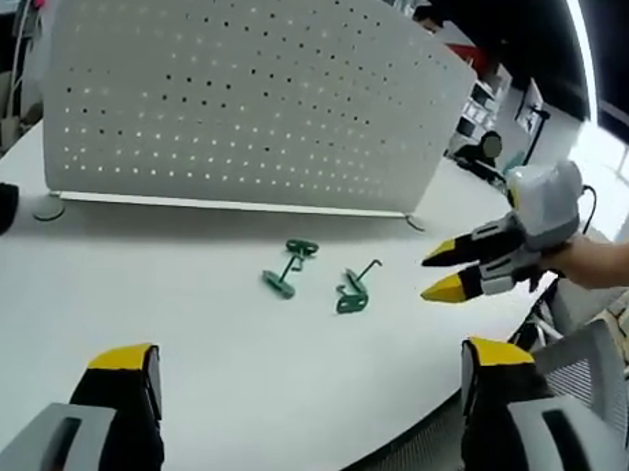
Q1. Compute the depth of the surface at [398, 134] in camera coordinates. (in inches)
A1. 19.1

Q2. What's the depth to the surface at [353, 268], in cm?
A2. 41.4

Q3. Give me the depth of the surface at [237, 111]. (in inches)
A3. 13.4

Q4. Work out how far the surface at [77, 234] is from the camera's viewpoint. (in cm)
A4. 26.1

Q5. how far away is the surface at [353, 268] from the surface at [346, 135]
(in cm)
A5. 20.7

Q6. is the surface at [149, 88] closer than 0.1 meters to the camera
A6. No

